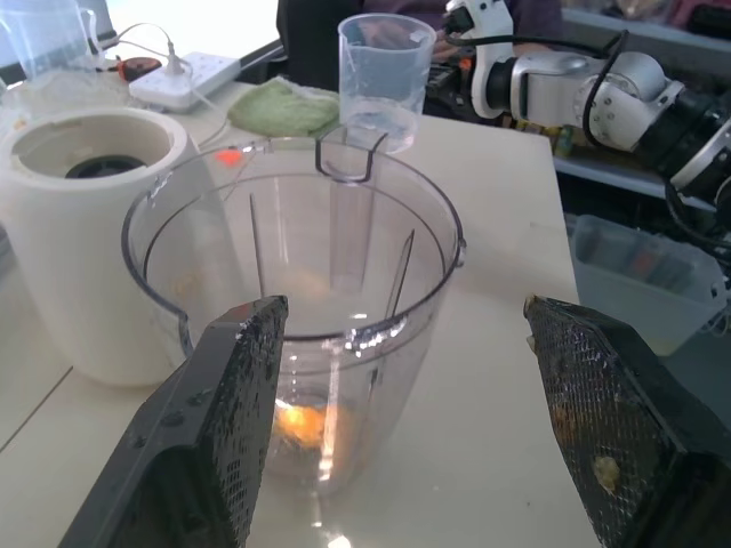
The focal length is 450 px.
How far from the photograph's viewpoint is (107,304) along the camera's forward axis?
10.33 inches

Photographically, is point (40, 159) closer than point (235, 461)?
No

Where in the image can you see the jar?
(310, 331)

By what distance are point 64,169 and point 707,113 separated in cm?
43.5

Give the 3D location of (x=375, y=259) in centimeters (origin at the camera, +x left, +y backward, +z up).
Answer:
(-0.7, -24.9, 0.8)

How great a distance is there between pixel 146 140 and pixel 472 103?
0.295m

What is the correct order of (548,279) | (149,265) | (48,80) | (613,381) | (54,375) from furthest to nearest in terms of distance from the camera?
(48,80) > (548,279) > (54,375) > (149,265) > (613,381)

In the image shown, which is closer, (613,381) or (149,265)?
(613,381)

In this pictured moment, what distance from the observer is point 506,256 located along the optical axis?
45.7 cm

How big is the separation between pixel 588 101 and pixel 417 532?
0.338 m

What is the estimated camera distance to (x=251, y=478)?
0.246 feet

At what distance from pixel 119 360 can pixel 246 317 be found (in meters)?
0.249

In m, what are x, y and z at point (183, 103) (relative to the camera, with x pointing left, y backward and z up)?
(0.245, -0.617, 0.236)

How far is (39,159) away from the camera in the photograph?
25.7 centimetres

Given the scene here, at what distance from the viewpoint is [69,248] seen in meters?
0.241

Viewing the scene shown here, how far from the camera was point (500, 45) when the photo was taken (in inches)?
15.80

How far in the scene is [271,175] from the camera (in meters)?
0.232

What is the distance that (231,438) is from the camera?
6.5 cm
